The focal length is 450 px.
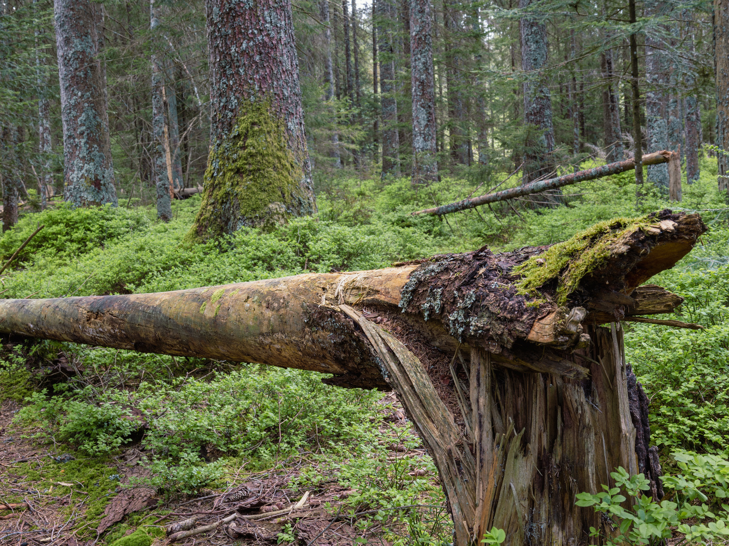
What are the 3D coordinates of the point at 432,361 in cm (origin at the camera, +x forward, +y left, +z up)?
(205, -31, -40)

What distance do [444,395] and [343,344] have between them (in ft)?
1.94

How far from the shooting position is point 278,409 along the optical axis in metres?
3.49

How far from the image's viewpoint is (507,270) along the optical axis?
1.81m

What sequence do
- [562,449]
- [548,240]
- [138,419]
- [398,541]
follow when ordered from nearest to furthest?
[562,449] < [398,541] < [138,419] < [548,240]

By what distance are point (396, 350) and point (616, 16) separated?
15.3m

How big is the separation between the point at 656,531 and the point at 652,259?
2.83 ft

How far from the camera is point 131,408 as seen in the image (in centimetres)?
404

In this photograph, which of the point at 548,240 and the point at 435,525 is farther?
the point at 548,240

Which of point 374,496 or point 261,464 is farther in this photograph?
point 261,464

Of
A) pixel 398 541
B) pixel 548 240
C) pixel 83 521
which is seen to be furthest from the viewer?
pixel 548 240

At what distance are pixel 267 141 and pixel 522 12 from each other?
20.1 feet

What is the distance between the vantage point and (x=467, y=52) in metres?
16.8

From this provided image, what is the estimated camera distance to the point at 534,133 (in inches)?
440

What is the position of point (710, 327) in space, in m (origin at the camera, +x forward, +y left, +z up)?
(3.16, -2.36, -0.38)

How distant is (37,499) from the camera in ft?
9.84

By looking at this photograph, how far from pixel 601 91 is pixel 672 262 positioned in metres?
15.6

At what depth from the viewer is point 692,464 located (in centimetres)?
216

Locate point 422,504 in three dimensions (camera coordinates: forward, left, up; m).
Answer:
(2.46, -0.31, -1.27)

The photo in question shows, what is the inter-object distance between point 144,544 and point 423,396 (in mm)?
1875

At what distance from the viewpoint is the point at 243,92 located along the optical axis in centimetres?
710

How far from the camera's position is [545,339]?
147 centimetres
